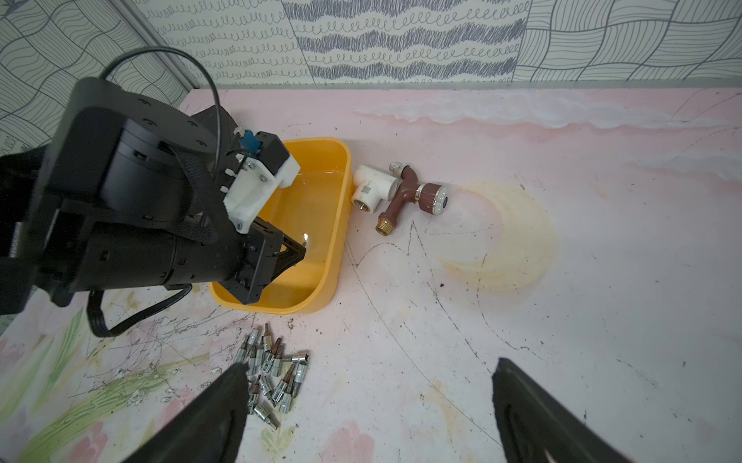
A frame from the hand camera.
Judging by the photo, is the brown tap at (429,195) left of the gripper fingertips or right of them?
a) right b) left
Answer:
a)
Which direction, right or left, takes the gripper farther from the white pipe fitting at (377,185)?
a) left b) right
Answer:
a)
